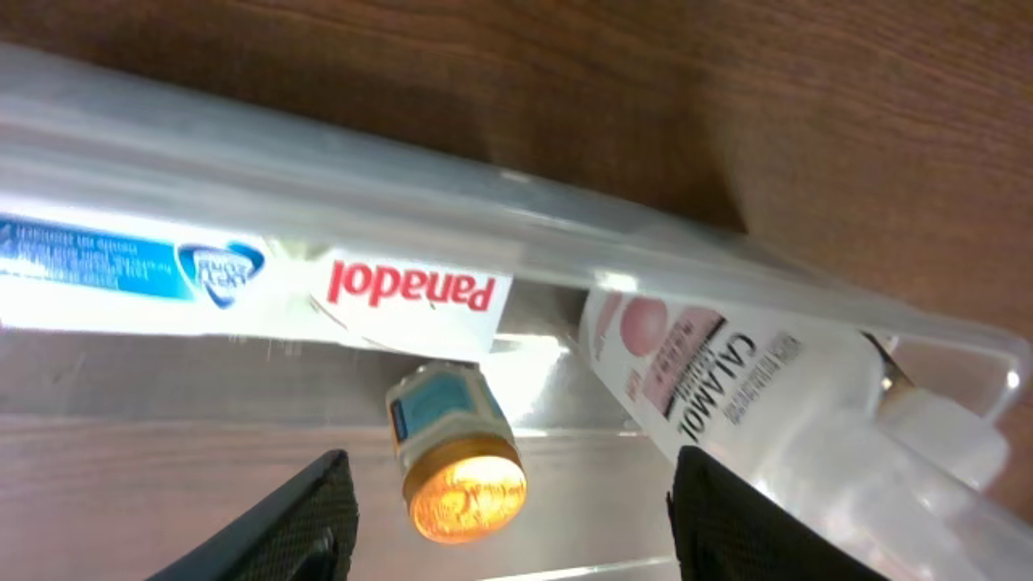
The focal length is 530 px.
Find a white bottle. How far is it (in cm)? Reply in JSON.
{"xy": [744, 381], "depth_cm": 13.5}
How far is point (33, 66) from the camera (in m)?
0.124
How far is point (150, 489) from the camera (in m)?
0.189
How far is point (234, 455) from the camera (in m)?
0.194
